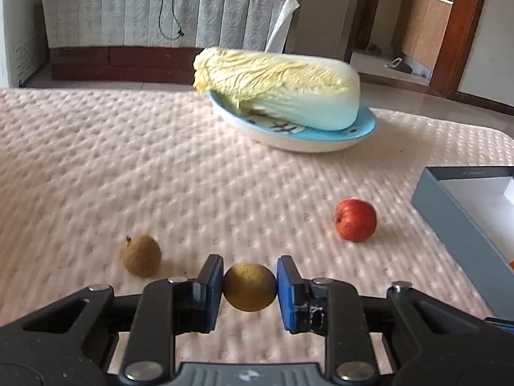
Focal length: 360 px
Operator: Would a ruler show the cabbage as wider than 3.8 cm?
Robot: Yes.
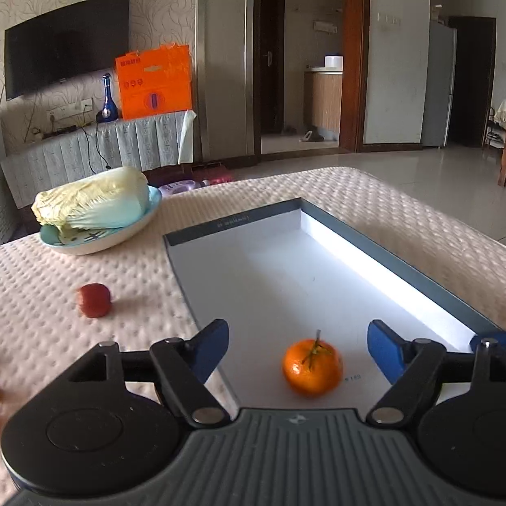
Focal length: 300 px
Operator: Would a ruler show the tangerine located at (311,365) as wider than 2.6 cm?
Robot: Yes.
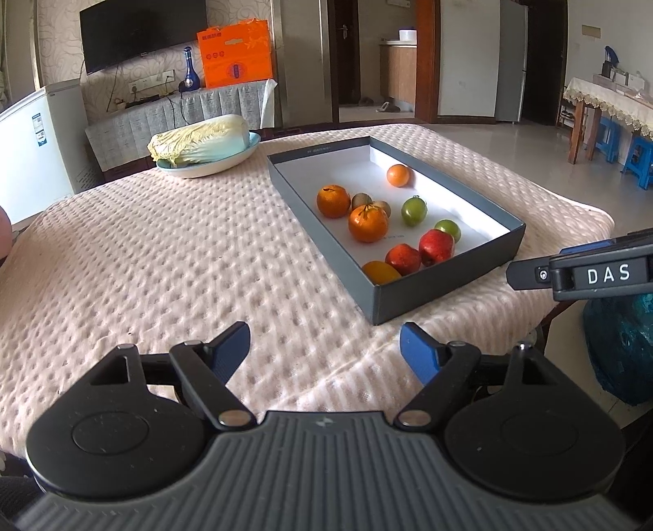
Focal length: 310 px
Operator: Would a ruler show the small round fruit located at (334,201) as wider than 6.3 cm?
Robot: No.
